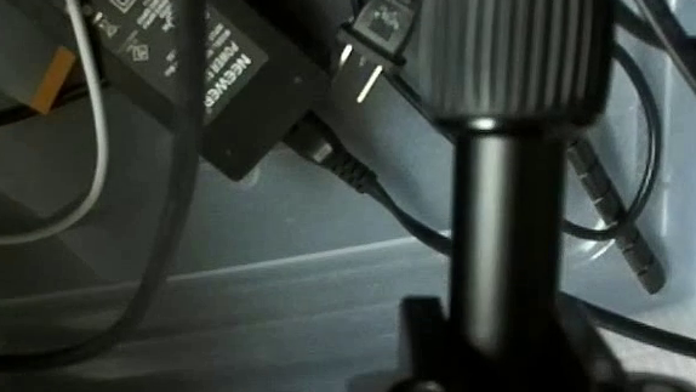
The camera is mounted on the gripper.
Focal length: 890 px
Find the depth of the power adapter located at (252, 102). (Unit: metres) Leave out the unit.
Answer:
0.288
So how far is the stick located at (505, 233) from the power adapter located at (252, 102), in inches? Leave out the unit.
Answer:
6.1
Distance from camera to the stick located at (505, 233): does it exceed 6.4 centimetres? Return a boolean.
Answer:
True
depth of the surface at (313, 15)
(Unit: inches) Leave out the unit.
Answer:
11.6
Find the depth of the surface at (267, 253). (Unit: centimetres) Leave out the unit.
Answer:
34.1
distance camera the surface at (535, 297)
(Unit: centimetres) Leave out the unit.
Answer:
14.9
